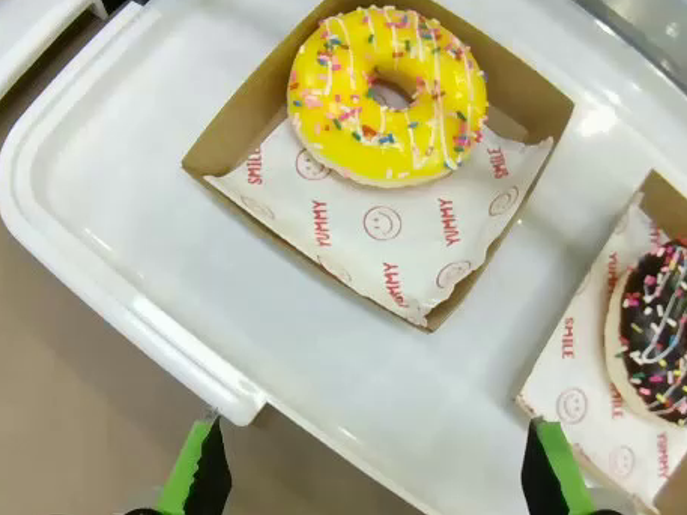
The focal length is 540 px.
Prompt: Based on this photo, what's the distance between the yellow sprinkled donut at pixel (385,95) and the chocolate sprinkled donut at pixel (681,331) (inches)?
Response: 7.2 inches or so.

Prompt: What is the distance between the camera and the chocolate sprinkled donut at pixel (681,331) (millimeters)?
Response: The camera is 221 millimeters from the chocolate sprinkled donut at pixel (681,331).

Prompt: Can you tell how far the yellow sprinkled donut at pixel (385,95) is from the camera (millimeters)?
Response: Close to 260 millimeters.

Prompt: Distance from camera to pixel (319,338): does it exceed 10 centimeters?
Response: yes

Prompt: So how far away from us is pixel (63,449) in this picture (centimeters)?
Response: 22.6 centimeters from the camera.

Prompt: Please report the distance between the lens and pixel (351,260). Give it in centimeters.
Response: Its depth is about 24.2 centimeters.

